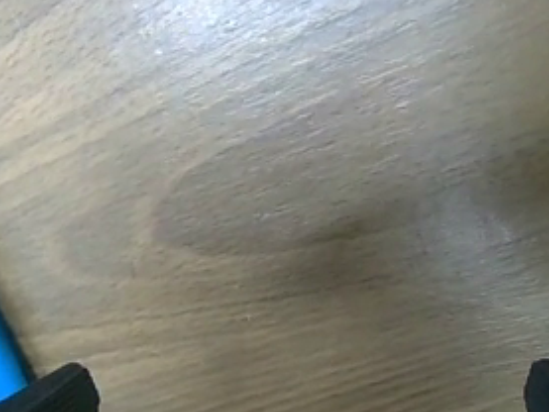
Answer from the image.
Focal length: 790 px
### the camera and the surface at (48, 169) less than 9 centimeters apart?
No

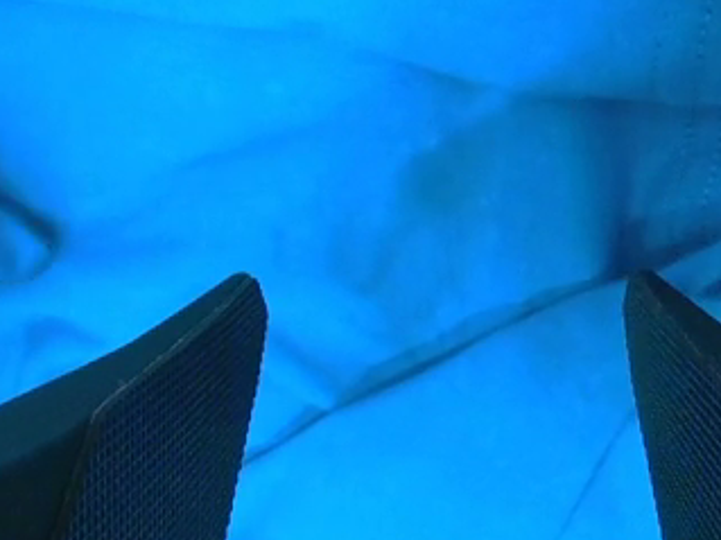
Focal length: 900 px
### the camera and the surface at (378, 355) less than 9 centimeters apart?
No

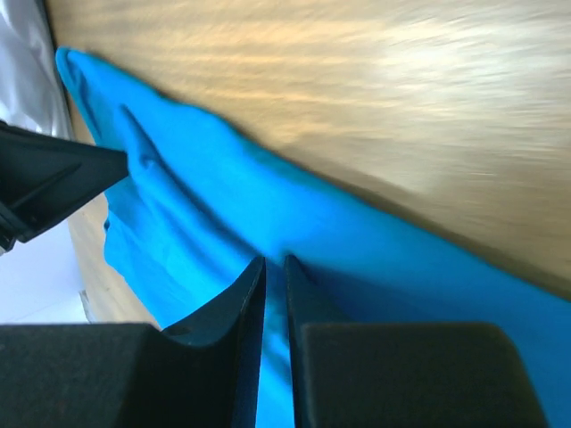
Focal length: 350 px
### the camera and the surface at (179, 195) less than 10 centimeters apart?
No

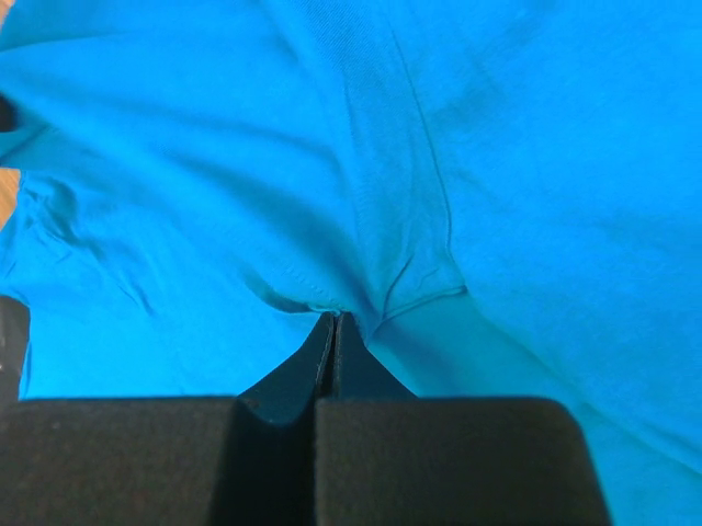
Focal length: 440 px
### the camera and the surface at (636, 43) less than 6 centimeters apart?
No

